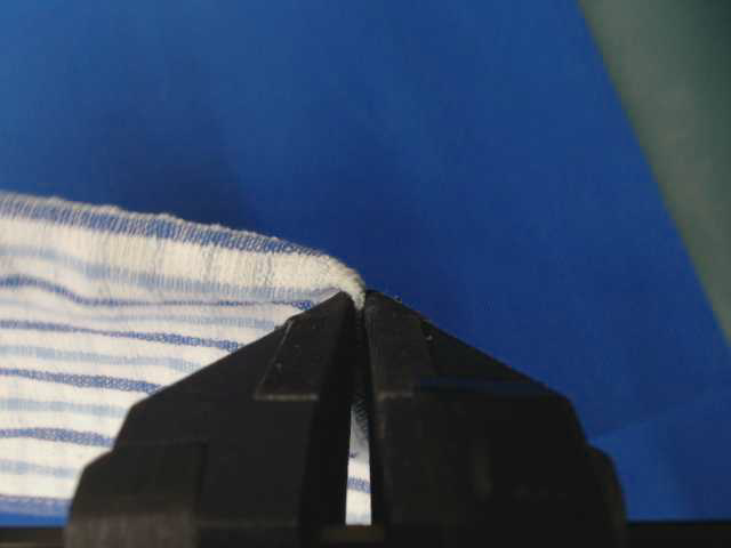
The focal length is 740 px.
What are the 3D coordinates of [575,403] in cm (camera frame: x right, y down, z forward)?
(8.6, 4.8, 29.7)

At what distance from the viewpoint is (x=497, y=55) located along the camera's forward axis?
34.8 centimetres

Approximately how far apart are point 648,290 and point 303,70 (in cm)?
17.9

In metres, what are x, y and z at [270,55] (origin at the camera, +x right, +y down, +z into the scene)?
(-0.041, -0.104, 0.335)

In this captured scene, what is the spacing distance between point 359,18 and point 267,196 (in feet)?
0.33

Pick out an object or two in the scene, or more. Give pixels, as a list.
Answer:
- towel [137, 341]

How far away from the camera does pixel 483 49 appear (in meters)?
0.35

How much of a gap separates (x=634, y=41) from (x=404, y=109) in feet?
0.38

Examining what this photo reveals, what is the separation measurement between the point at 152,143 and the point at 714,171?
24.4 cm

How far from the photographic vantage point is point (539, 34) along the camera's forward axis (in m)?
0.35

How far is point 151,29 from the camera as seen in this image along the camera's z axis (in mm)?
333

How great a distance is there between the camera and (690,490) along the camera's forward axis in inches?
11.38

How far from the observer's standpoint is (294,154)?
0.32 meters

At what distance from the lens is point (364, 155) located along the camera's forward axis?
324 millimetres

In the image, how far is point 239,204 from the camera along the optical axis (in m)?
0.31
